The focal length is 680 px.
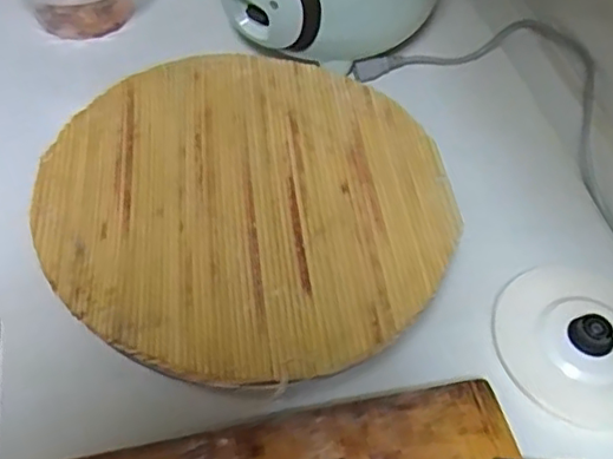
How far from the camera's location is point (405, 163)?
582 millimetres

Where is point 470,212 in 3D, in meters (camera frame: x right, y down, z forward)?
(0.153, -0.015, 0.652)

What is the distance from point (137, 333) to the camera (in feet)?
1.551

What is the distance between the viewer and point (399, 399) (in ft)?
1.775

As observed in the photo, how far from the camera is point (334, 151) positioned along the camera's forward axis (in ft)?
1.929

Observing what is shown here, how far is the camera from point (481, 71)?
0.813 meters

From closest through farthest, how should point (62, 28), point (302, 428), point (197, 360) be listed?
1. point (197, 360)
2. point (302, 428)
3. point (62, 28)

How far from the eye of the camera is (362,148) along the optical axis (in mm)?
591

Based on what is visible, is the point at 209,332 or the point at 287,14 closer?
the point at 209,332

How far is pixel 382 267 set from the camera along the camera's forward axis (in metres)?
0.516

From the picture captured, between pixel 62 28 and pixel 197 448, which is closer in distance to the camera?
pixel 197 448

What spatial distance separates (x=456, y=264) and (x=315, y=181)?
0.506ft

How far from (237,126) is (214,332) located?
8.01 inches

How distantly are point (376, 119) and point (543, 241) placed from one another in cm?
19.3

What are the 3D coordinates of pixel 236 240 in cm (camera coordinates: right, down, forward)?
(-5.4, 0.8, 52.2)

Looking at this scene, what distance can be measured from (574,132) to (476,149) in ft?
0.347

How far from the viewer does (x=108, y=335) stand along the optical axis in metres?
0.473

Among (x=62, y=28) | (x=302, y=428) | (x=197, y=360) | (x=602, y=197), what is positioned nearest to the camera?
(x=197, y=360)

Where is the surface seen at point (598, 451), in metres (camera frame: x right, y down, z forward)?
(0.228, 0.175, 0.548)

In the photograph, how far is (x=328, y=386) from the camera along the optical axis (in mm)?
566

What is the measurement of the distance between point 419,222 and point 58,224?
0.926 feet

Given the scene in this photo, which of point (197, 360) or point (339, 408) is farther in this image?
point (339, 408)

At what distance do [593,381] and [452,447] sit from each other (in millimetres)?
145
